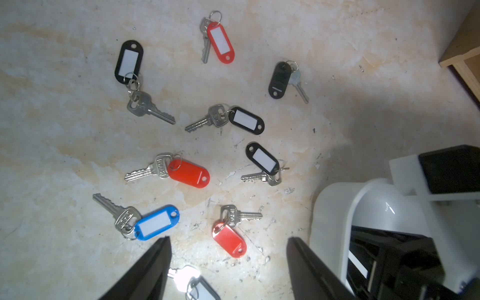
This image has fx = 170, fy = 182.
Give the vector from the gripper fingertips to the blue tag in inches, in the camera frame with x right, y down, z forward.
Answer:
(-3.1, 0.8, 3.5)
